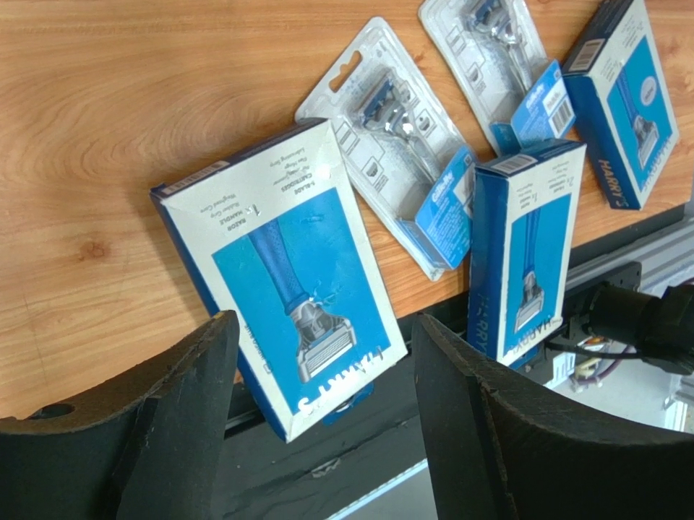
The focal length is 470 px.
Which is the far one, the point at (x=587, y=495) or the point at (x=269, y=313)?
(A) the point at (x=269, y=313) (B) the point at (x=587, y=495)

A

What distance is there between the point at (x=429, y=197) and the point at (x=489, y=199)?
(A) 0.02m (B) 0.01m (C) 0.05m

C

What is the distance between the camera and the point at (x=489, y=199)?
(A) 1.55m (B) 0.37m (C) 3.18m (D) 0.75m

B

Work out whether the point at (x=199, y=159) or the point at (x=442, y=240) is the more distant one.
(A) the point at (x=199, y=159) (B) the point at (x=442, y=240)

B

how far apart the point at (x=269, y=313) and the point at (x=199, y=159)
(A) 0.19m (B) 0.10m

B

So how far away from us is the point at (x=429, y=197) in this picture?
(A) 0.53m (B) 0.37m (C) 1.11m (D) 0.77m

B

